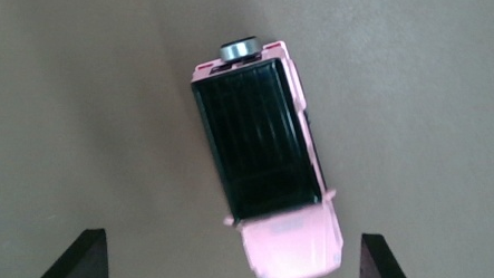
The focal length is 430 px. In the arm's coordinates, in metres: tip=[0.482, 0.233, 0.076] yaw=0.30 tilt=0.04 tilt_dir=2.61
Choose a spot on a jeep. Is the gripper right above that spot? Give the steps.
Jeep: at (265, 169)
Spot straight below the gripper: (242, 214)
Offset right in the picture ~ 0.011 m
Offset up in the picture ~ 0.021 m
Picture right, in the arm's axes = (cos(yaw), sin(yaw)) = (cos(0.30), sin(0.30)) = (0.955, 0.296)
Picture up, in the arm's axes = (-sin(yaw), cos(yaw)) = (-0.296, 0.955)
Move = offset right * picture right + offset up * picture up = 0.011 * (0.955, 0.296) + 0.021 * (-0.296, 0.955) = (0.004, 0.023) m
Target = tip + move = (0.482, 0.233) + (0.004, 0.023) = (0.486, 0.256) m
Distance to move = sqrt(0.004**2 + 0.023**2) = 0.023 m
Lined up (within 0.02 m)? 0.023 >= 0.02, so no
